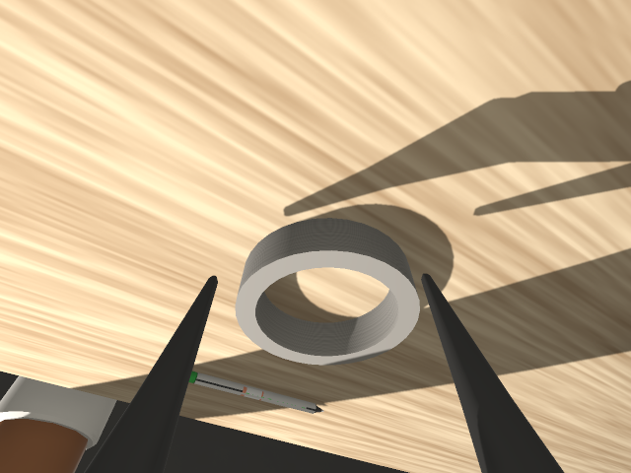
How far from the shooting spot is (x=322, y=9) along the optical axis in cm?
10.8

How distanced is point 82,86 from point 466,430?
1.323ft

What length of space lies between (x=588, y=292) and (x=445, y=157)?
0.450 ft

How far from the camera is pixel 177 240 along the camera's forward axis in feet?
0.570

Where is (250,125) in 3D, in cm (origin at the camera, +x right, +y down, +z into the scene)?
(-2.6, -4.5, 13.4)

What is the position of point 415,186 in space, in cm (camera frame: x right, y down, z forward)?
(4.6, -2.3, 15.1)

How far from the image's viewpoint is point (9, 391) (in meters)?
0.292

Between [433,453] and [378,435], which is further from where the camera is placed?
[433,453]

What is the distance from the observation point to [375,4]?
0.107m

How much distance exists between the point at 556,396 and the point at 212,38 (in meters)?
0.359

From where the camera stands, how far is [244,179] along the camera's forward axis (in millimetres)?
150

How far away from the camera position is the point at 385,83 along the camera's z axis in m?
0.123

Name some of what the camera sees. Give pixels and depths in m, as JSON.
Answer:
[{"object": "pen", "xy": [252, 392], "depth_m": 0.270}]

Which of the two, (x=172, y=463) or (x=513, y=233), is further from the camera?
(x=172, y=463)

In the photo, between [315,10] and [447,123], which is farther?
[447,123]

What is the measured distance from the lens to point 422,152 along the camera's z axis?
0.140 m

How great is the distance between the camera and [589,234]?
0.550ft

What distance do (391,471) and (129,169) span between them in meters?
0.838
